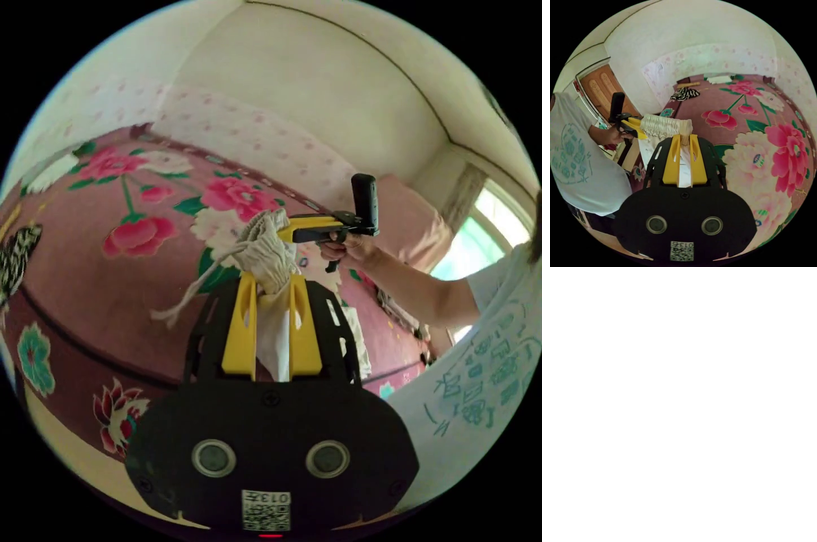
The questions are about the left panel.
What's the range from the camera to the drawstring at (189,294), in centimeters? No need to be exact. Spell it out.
Thirty-three centimetres.

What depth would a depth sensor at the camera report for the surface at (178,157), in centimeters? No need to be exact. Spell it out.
Eighty-four centimetres.

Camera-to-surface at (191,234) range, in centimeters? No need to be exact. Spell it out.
Forty-seven centimetres.

